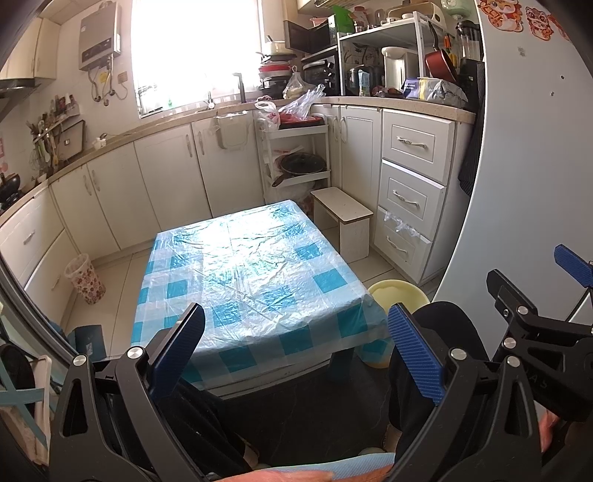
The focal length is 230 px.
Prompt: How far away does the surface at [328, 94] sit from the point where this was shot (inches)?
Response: That's 50.8 in.

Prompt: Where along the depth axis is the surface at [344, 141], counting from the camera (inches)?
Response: Looks like 42.7 in.

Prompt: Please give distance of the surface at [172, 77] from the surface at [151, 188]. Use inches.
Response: Around 38.9 in, point to point.

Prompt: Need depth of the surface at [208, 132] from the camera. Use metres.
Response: Around 1.137 m.

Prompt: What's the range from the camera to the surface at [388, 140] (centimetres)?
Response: 79.3 cm from the camera.

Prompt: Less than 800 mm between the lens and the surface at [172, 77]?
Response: no

